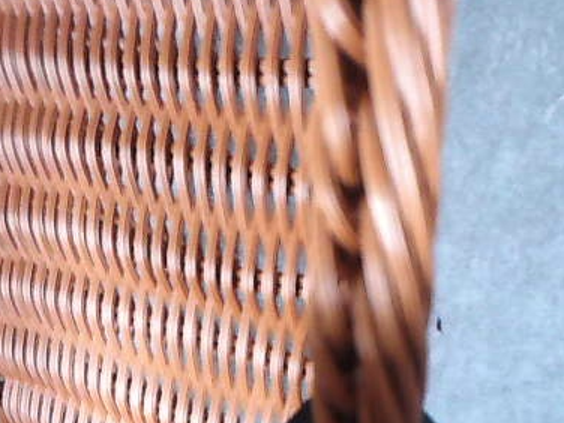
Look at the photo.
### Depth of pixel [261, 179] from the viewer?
approximately 15.7 cm

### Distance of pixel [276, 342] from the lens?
approximately 16.0 cm

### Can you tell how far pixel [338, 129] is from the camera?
approximately 7.7 cm

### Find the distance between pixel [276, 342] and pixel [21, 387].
approximately 10.2 cm

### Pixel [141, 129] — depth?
approximately 17.8 cm

